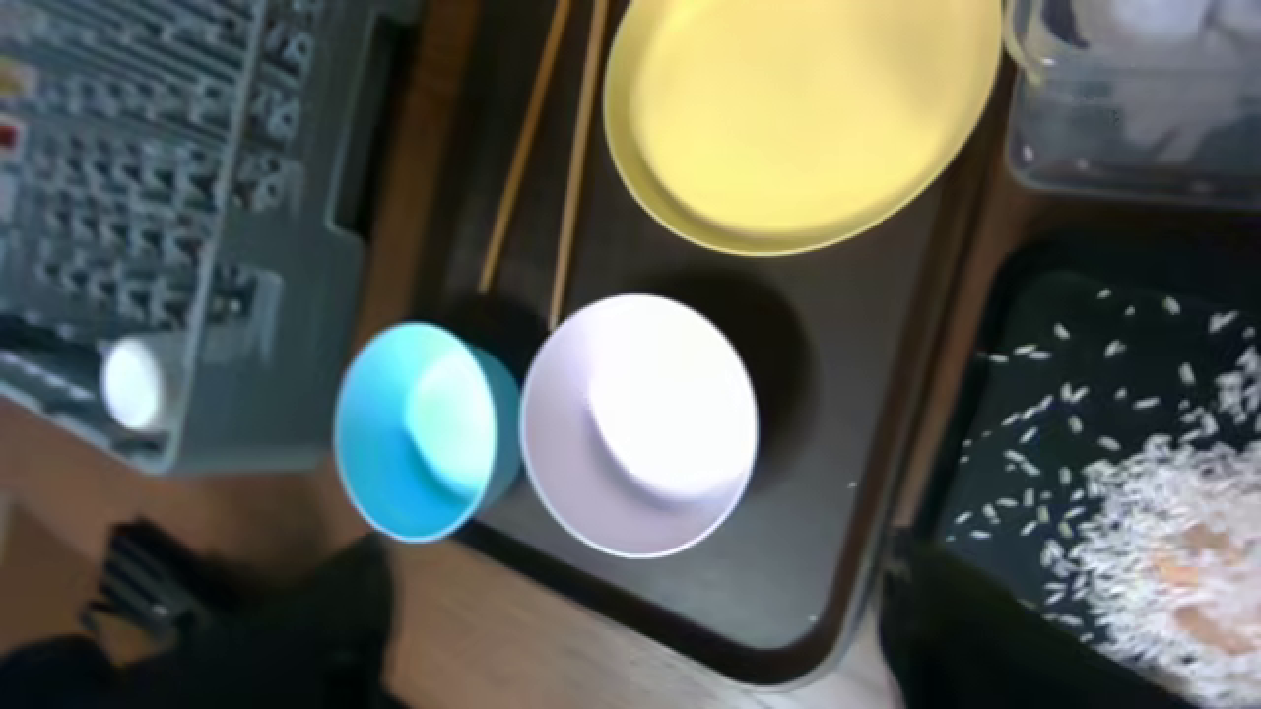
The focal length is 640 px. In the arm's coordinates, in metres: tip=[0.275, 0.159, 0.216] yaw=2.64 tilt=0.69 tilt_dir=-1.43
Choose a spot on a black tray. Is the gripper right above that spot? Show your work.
Black tray: pixel (1193, 266)
Where the gripper would land: (842, 473)
Error right in the picture ≈ 0.130 m
Error up in the picture ≈ 0.083 m
Picture right, in the arm's axes = (cos(yaw), sin(yaw)) = (cos(2.64), sin(2.64)) = (-0.877, 0.481)
Picture up, in the arm's axes = (-sin(yaw), cos(yaw)) = (-0.481, -0.877)
Move = error right × picture right + error up × picture up = 0.130 × (-0.877, 0.481) + 0.083 × (-0.481, -0.877) = (-0.154, -0.010) m
Target = tip + move = (0.275, 0.159) + (-0.154, -0.010) = (0.121, 0.149) m
Distance to move = √((-0.154)² + (-0.010)²) = 0.154 m
Lined up (within 0.02 m)? 0.154 ≥ 0.02, so no
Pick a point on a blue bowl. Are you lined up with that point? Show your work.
Blue bowl: pixel (426, 446)
Where the gripper would land: (842, 473)
Error right in the picture ≈ -0.250 m
Error up in the picture ≈ 0.007 m
Picture right, in the arm's axes = (cos(yaw), sin(yaw)) = (cos(2.64), sin(2.64)) = (-0.877, 0.481)
Picture up, in the arm's axes = (-sin(yaw), cos(yaw)) = (-0.481, -0.877)
Move = error right × picture right + error up × picture up = -0.250 × (-0.877, 0.481) + 0.007 × (-0.481, -0.877) = (0.216, -0.126) m
Target = tip + move = (0.275, 0.159) + (0.216, -0.126) = (0.491, 0.033) m
Distance to move = √(0.216² + (-0.126)²) = 0.250 m
Lined up (within 0.02 m)? 0.250 ≥ 0.02, so no
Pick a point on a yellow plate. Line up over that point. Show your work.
Yellow plate: pixel (795, 107)
Where the gripper would land: (842, 473)
Error right in the picture ≈ -0.016 m
Error up in the picture ≈ 0.177 m
Picture right, in the arm's axes = (cos(yaw), sin(yaw)) = (cos(2.64), sin(2.64)) = (-0.877, 0.481)
Picture up, in the arm's axes = (-sin(yaw), cos(yaw)) = (-0.481, -0.877)
Move = error right × picture right + error up × picture up = -0.016 × (-0.877, 0.481) + 0.177 × (-0.481, -0.877) = (-0.071, -0.163) m
Target = tip + move = (0.275, 0.159) + (-0.071, -0.163) = (0.204, -0.004) m
Distance to move = √((-0.071)² + (-0.163)²) = 0.178 m
Already lined up (within 0.02 m)? 0.178 ≥ 0.02, so no
